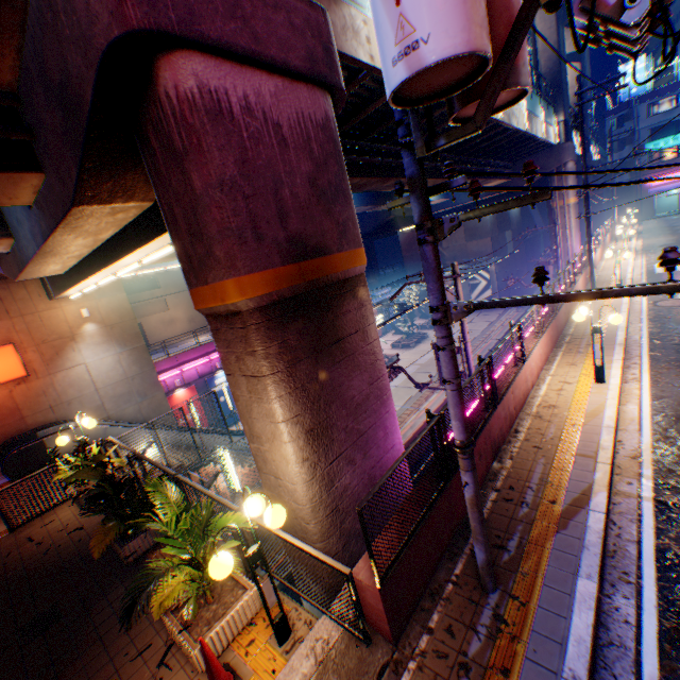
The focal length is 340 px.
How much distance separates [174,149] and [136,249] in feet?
15.9

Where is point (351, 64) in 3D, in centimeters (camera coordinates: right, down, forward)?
(27, -659, 812)

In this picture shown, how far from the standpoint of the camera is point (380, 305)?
2591cm

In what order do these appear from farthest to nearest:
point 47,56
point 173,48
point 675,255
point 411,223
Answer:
point 411,223 > point 47,56 > point 173,48 > point 675,255

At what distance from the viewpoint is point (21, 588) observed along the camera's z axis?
6965 mm

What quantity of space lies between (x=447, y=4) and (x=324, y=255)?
3895 millimetres

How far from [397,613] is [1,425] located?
62.6 ft

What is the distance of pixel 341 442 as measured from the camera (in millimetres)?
6230

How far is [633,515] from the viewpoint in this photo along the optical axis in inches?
223

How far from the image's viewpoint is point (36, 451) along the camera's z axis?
41.7 feet

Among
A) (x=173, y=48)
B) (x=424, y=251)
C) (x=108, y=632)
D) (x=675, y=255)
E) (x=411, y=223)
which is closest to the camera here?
(x=675, y=255)

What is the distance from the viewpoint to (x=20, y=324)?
51.5 feet

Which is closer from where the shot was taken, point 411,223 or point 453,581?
point 453,581

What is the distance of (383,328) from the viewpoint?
1761 inches

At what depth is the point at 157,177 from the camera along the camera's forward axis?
4977 mm

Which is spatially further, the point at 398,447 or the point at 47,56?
the point at 398,447

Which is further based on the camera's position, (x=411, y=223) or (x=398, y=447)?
(x=411, y=223)

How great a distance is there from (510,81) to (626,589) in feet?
21.2

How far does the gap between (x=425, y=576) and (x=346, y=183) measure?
6.78 metres

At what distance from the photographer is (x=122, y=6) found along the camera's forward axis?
3717 mm

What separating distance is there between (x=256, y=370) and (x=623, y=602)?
5.93m

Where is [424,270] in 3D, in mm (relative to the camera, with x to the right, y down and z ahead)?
(957, -788, 3852)

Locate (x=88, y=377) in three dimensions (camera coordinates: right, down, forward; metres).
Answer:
(-12.97, 1.95, 17.55)
